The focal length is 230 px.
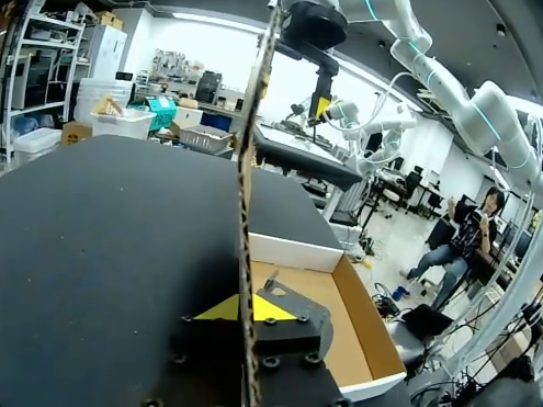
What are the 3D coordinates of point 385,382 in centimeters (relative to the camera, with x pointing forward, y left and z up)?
(11.7, -8.9, -12.9)

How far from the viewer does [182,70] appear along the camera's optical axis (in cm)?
411.5

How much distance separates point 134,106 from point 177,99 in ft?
9.626

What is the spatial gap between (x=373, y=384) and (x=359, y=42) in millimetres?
5450

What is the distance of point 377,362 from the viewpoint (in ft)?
0.590

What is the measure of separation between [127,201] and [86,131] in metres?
1.657

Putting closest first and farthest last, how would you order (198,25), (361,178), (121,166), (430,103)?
(121,166) → (361,178) → (198,25) → (430,103)

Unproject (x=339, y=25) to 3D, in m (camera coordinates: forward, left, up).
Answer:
(0.236, -0.099, 0.240)

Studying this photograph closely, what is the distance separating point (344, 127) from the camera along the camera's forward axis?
1.382 metres

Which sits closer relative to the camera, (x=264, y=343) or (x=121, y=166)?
(x=264, y=343)

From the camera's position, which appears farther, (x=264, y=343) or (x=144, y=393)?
(x=144, y=393)

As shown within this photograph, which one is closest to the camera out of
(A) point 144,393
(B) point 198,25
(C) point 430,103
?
(A) point 144,393

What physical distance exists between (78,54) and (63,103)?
0.972 meters

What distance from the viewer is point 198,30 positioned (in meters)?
3.784

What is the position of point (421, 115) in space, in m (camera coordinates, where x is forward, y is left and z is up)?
(4.926, -4.070, 2.351)

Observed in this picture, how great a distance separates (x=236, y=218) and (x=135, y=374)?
28.2 centimetres

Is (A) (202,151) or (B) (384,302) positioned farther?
(B) (384,302)

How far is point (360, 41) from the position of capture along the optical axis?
3785 millimetres

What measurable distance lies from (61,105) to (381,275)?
4.627 m

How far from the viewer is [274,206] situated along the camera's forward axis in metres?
0.474

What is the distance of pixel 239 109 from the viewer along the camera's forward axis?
432.9 cm

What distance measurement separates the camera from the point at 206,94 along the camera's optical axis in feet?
13.465

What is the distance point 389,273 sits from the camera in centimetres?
206.7
